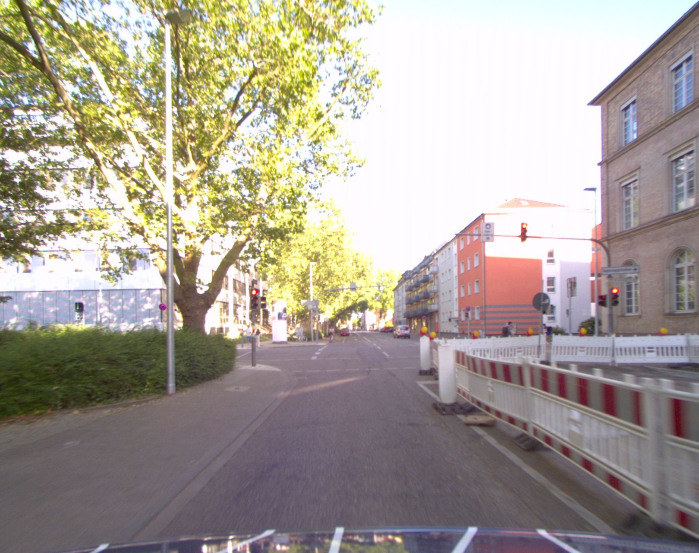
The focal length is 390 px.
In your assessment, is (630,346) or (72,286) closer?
(630,346)

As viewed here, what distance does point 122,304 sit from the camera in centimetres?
3553

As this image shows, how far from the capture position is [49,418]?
6.44 meters

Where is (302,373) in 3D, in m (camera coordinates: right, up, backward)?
(-1.81, -3.68, -14.40)

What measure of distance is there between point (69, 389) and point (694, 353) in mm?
17684

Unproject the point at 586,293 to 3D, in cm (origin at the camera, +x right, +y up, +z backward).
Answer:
(2257, -187, -3831)

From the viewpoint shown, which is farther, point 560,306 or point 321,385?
point 560,306

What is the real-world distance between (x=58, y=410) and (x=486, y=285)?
37051mm

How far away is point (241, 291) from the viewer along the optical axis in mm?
61935

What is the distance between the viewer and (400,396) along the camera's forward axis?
9098 mm

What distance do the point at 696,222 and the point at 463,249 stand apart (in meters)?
30.2

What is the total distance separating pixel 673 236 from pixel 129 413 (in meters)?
21.3

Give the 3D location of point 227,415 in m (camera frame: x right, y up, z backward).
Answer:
(-2.42, -2.73, -7.34)

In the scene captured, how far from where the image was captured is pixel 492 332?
3782 centimetres

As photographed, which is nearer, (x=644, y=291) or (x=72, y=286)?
(x=644, y=291)

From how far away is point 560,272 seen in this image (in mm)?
38537

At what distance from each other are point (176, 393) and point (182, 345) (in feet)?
6.76

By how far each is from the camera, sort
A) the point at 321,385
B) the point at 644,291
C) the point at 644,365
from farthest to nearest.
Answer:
the point at 644,291 → the point at 644,365 → the point at 321,385

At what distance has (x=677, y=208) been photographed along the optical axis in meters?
17.8

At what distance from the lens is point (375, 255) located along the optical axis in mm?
46658

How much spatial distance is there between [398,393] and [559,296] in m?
34.5

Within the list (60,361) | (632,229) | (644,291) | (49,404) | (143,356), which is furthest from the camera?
(632,229)

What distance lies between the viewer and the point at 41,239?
17.4 meters
